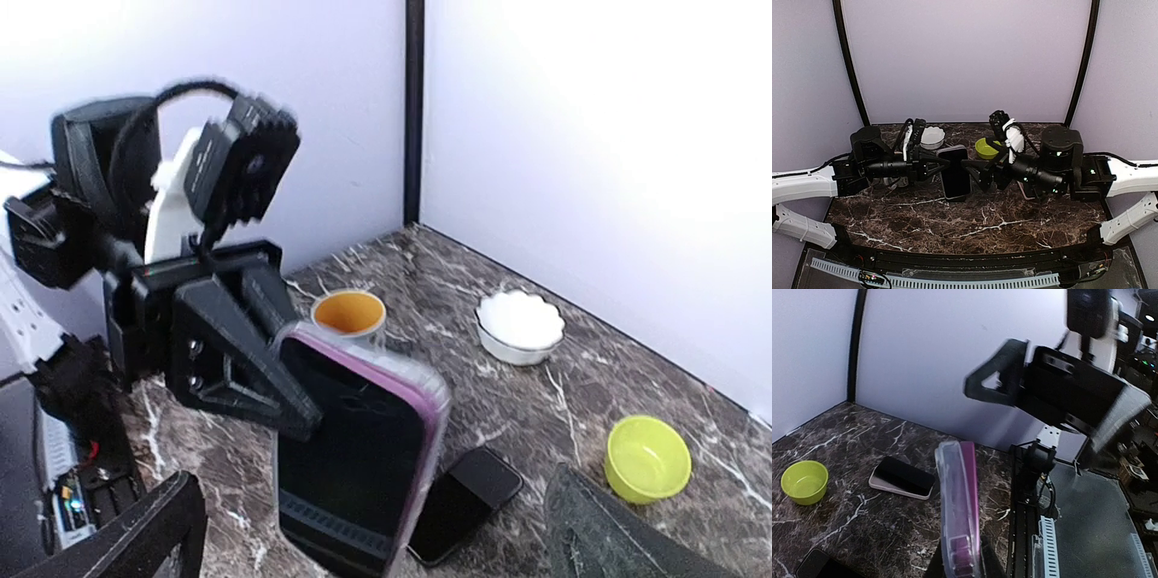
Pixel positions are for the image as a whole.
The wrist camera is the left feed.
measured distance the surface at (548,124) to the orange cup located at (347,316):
46.6 cm
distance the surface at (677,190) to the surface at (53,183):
73.1 cm
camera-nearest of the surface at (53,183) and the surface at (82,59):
the surface at (53,183)
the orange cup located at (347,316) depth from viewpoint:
52.0 cm
